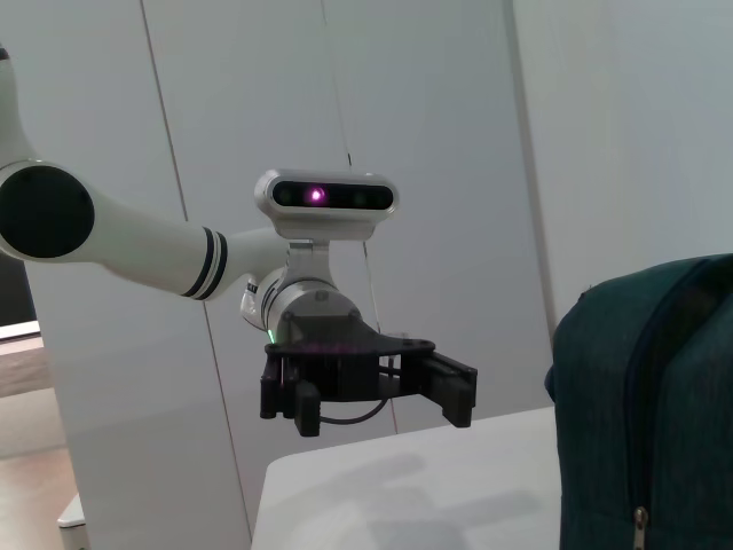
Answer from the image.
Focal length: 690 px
[INFO] distance from camera to pixel (396, 48): 1.52 m
[INFO] pixel (677, 174) camera range: 0.88 m
[INFO] est. distance pixel (677, 174) to pixel (396, 48): 0.81 m
